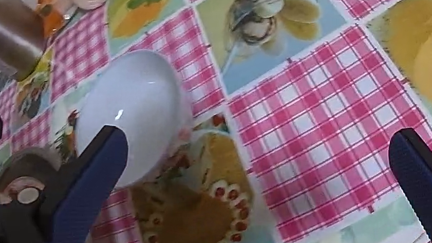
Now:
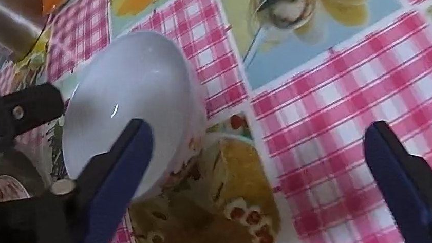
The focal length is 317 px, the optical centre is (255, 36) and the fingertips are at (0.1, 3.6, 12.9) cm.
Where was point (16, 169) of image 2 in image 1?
[34, 171]
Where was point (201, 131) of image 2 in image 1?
[188, 129]
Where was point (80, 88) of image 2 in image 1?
[88, 101]
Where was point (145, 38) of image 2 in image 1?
[140, 56]
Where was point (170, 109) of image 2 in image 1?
[162, 113]
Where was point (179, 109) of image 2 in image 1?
[169, 113]
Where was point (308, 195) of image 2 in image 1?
[274, 174]
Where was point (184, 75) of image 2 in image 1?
[174, 85]
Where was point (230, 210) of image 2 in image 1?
[214, 190]
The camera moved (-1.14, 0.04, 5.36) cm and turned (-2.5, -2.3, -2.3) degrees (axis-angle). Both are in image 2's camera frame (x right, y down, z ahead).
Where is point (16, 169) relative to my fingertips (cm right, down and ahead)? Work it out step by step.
In image 1: (34, 171)
Lens distortion: too large to triangulate
Depth by eye ≈ 18.5 cm
Right of the camera ≈ -19.4 cm
Down from the camera ≈ 10.8 cm
From the fingertips = (right, down, depth) - fingertips = (-19.4, 10.8, 18.5) - (0.1, 3.6, 12.9) = (-19.5, 7.2, 5.6) cm
Is that point where the fingertips would close? no
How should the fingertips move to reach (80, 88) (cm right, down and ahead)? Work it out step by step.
In image 1: (88, 101)
Lens distortion: significant, but it mostly cancels in the depth
Corrected for the turn = (88, 101) rotated by (2.5, 2.3, 2.3) degrees = (103, 79)
Disparity in x = 103 - 80 = 23 px
Pixels from centre = 103 - 255 = -152 px
Depth = (focal length · move right - pixels from centre · move ahead) / disparity = (317 · (-1.14) - (-152) · 5.36) / 23 = (-361.38 - (-814.72)) / 23 = 453.34 / 23 = 19.7 cm
Right of the camera ≈ -12.3 cm
Down from the camera ≈ 3.7 cm
From the fingertips = (right, down, depth) - fingertips = (-12.3, 3.7, 19.7) - (0.1, 3.6, 12.9) = (-12.4, 0.1, 6.8) cm
Is that point where the fingertips would close? no
